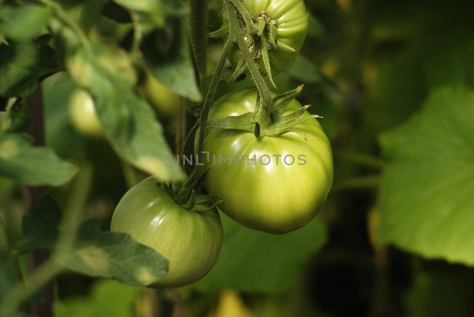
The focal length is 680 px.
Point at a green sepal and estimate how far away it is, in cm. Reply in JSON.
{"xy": [288, 125], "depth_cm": 35.3}
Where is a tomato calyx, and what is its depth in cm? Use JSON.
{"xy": [275, 118], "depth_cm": 36.2}
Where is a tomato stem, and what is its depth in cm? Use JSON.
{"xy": [203, 121], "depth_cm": 34.0}
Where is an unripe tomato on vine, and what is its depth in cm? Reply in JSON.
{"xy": [267, 167], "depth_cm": 34.9}
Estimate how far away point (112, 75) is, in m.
0.274
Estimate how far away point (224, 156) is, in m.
0.357
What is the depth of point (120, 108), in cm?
26.9
